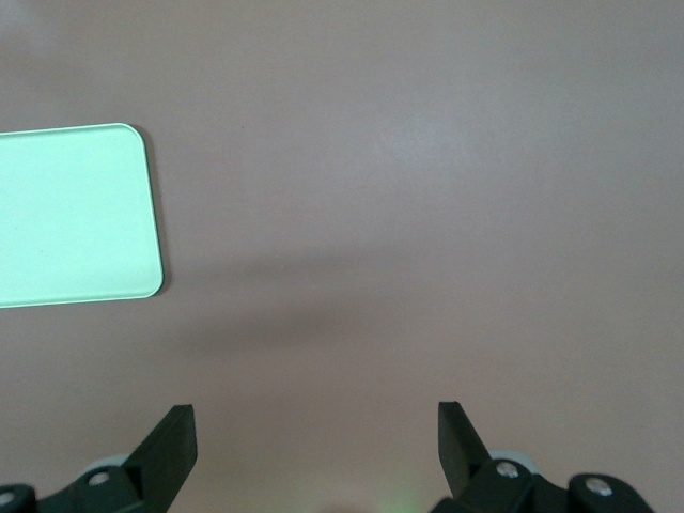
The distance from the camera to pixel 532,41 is 0.579 m.
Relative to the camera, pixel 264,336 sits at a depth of 0.663 m.
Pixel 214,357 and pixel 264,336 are 0.092 m apart.
